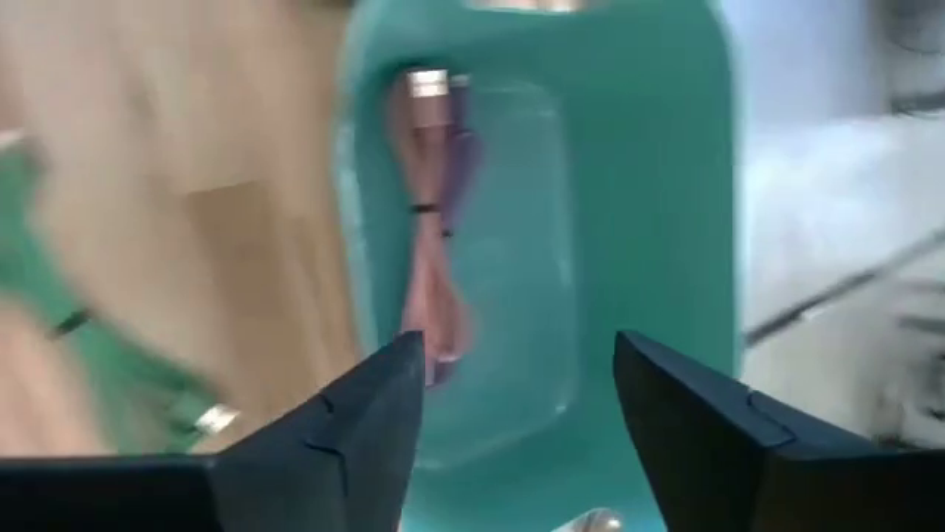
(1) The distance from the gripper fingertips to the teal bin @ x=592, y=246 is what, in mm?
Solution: 226
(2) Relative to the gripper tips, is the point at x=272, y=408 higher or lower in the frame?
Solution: lower
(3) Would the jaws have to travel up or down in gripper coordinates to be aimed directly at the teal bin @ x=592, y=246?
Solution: down
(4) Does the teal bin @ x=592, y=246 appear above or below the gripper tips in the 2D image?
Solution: above
